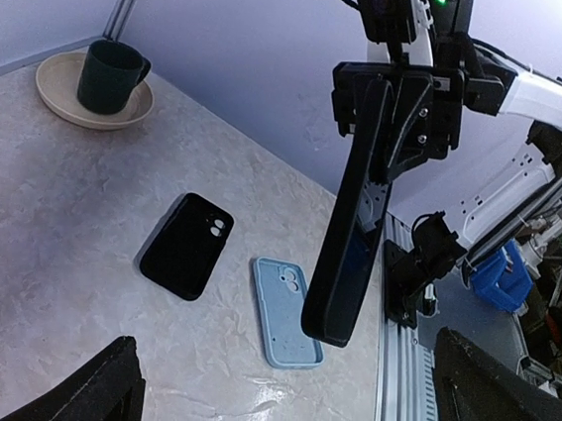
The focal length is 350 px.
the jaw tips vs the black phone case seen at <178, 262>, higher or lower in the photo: Lower
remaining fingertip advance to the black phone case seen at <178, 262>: 24cm
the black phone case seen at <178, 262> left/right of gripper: Left
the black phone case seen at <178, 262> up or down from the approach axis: Down
